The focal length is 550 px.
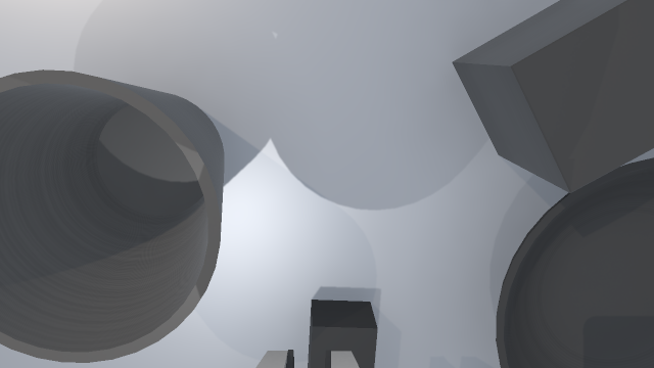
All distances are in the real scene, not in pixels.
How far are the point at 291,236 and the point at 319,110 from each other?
0.05 m

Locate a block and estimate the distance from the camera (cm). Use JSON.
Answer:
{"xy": [568, 89], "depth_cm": 15.4}

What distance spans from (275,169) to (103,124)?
0.218 ft

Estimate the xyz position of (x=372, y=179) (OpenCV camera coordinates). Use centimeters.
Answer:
(1.8, -0.2, 22.2)

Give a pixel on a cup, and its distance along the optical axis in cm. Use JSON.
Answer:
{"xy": [102, 214], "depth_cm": 20.2}

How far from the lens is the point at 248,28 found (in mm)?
206

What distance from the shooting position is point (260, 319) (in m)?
0.23

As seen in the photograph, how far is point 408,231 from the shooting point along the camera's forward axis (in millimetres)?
228

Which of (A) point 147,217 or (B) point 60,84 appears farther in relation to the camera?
(A) point 147,217

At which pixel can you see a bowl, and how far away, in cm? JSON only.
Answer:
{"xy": [585, 279], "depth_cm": 23.2}

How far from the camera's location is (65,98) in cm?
15.5

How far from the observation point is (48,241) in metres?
0.17

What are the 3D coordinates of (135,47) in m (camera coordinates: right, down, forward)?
(-0.072, -0.051, 0.206)

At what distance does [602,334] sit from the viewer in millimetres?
238

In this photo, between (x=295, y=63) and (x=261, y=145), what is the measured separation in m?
0.03

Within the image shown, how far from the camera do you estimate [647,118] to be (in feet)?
0.52

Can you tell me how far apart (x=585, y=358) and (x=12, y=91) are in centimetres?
23.7

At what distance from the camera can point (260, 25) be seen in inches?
8.12

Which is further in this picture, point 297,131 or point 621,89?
point 297,131

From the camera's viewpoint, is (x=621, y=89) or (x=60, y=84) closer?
(x=60, y=84)
